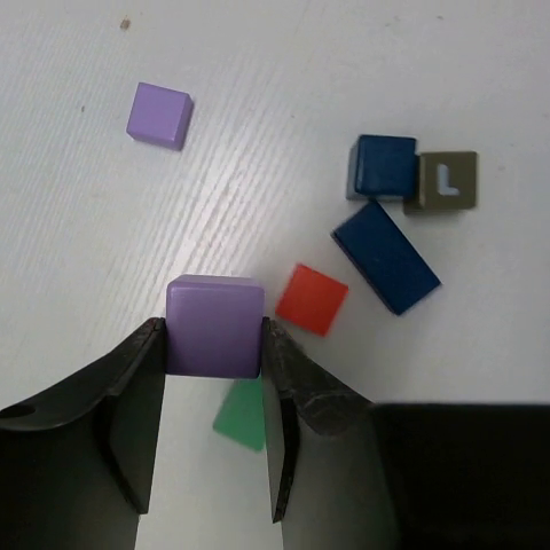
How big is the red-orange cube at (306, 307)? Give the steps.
Real span ≈ 2.9 cm
Endpoints: (298, 326), (323, 275)
Apparent span = √((323 - 298)² + (326 - 275)²) = 57 px
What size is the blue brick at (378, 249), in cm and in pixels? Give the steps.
Real span ≈ 5.8 cm
Endpoints: (352, 217), (419, 300)
Apparent span = √((419 - 352)² + (300 - 217)²) = 107 px
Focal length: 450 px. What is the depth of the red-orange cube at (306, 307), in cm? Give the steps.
Distance from the camera = focal length · real span / apparent span = 450 · 2.9 / 57 = 22.9 cm
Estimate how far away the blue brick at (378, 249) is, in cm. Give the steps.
Distance from the camera = focal length · real span / apparent span = 450 · 5.8 / 107 = 24.4 cm
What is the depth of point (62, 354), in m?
0.28
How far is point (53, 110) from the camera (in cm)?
27.1
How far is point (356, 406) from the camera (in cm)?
7.8
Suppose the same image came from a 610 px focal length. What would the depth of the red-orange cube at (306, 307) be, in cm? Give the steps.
Distance from the camera = focal length · real span / apparent span = 610 · 2.9 / 57 = 31.0 cm
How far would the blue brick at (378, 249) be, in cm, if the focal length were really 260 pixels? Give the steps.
Distance from the camera = focal length · real span / apparent span = 260 · 5.8 / 107 = 14.1 cm
